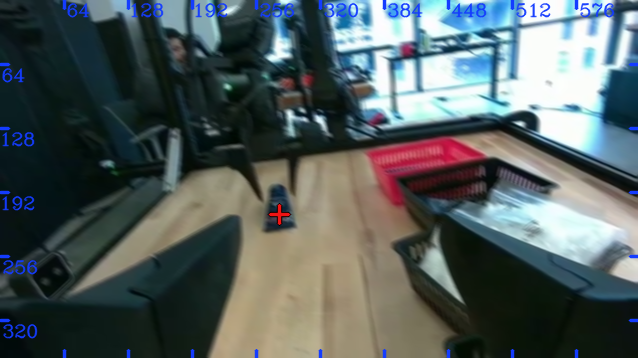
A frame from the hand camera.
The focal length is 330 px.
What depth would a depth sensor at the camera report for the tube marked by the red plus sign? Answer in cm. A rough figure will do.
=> About 49 cm
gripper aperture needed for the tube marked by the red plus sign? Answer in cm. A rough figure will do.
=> About 4 cm
